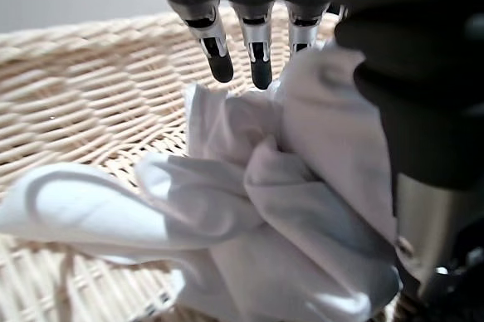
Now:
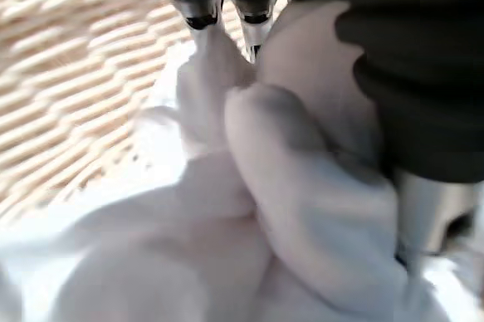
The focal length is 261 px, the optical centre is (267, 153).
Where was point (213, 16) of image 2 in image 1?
on the gripper
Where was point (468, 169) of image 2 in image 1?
on the gripper
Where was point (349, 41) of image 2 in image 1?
on the gripper
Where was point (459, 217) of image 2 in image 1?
on the gripper
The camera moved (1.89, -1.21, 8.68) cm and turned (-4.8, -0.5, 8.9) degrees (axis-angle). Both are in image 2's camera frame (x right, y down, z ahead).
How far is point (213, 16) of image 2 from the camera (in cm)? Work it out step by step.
Match in image 1: it moves with the camera, so can't triangulate
Estimated depth ≈ 10.8 cm
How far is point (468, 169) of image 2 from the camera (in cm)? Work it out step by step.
Match in image 1: it moves with the camera, so can't triangulate
Estimated depth ≈ 6.1 cm
